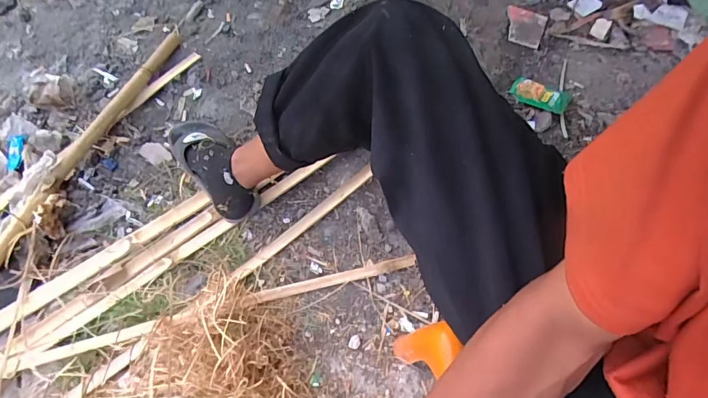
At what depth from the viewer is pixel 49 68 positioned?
3.451 ft

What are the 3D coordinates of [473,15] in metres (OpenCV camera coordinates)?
(0.297, -0.455, 1.066)

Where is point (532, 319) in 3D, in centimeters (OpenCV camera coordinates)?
(13.0, 8.8, 31.4)

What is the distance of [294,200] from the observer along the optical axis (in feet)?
2.710

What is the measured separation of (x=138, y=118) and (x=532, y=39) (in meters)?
0.934

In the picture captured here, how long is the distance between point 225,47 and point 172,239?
531 millimetres

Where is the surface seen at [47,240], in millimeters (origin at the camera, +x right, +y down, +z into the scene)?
(-564, 75, 789)

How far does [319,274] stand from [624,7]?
1.000 meters

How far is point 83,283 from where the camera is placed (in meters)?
0.740

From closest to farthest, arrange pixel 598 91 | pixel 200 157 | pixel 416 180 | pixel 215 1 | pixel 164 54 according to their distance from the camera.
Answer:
pixel 416 180
pixel 200 157
pixel 598 91
pixel 164 54
pixel 215 1

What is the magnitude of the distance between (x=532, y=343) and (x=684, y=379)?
90mm

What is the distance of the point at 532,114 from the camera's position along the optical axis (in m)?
0.915

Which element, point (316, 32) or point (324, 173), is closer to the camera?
point (324, 173)

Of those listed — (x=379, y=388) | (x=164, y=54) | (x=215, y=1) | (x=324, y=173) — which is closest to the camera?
(x=379, y=388)

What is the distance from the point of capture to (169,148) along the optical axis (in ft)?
2.981

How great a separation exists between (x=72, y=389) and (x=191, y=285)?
0.732ft

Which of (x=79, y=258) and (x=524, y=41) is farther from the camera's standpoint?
(x=524, y=41)

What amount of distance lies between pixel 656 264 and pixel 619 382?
0.402 feet

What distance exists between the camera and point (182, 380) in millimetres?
583

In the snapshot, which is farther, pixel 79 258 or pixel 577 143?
pixel 577 143

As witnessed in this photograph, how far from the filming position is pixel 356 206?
81.0cm

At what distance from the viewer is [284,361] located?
0.646 metres

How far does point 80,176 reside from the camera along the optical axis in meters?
0.874
